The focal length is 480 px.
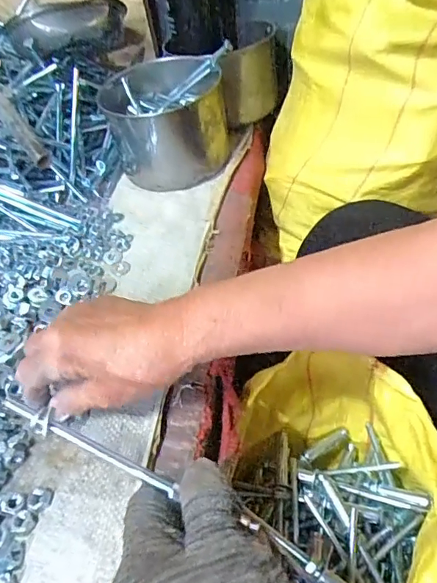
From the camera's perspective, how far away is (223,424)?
0.35 metres

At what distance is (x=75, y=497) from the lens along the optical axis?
303 mm

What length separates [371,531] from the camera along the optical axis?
0.42 metres

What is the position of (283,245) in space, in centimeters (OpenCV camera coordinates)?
(7.8, -5.5, 57.3)

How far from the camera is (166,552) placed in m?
0.21

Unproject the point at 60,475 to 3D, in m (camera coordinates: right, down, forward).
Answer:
(-0.104, 0.121, 0.314)

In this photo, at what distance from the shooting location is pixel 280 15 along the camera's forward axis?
0.60 metres

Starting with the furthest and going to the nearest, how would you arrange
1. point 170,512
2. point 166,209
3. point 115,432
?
1. point 166,209
2. point 115,432
3. point 170,512

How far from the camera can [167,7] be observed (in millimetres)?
545

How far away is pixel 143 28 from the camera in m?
0.59

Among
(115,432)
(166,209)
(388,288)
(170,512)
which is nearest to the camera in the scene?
(170,512)

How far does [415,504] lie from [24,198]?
0.47 m

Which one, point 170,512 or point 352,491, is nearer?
point 170,512

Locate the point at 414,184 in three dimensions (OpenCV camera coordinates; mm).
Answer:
(200, -109, 493)

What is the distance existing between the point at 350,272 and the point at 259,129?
0.36m

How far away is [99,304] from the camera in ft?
1.07

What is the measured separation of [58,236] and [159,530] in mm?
332

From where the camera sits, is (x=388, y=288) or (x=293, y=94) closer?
(x=388, y=288)

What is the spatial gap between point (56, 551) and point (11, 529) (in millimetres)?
32

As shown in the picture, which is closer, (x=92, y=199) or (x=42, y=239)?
(x=42, y=239)

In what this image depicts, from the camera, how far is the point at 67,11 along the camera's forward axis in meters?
0.49

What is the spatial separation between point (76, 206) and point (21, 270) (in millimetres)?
110

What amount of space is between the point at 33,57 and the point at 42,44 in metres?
0.02
